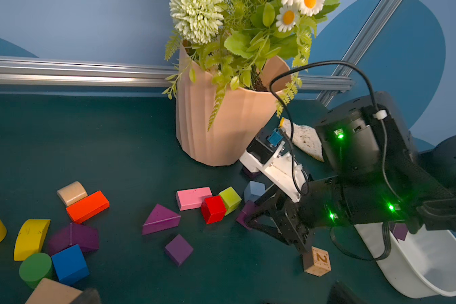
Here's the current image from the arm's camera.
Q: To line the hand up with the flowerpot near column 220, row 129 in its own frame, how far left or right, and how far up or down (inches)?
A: Go 0.5 in right and 1.5 in down.
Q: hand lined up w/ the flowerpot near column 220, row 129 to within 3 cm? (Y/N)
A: N
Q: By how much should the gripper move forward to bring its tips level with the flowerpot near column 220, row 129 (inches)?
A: I'd say 11.5 in.
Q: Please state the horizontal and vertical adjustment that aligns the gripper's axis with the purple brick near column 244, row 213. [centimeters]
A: Move 5.1 cm right and 14.9 cm down.
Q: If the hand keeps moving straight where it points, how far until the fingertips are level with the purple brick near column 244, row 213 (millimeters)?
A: Still 230 mm.
